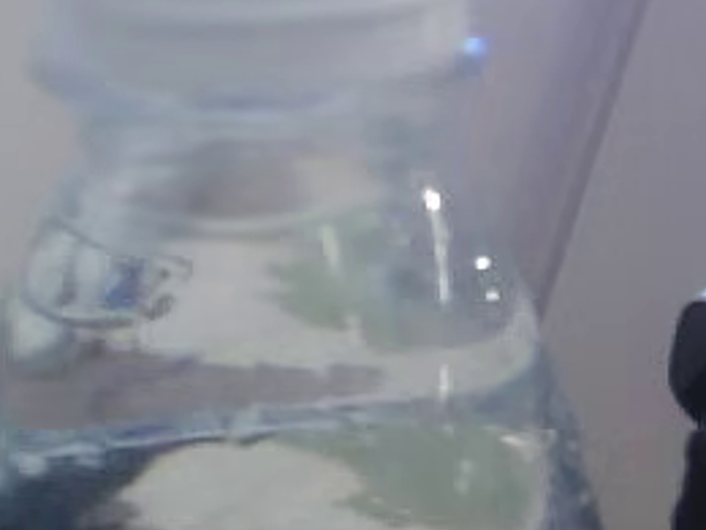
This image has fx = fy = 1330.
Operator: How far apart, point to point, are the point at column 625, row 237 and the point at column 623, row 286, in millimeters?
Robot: 49
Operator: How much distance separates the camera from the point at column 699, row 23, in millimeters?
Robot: 1328
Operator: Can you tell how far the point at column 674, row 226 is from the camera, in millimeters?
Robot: 1354
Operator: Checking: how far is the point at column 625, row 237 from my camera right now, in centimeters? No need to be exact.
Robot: 136
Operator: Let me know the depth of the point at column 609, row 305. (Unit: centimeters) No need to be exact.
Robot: 137
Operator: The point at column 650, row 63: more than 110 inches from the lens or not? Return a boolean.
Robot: False
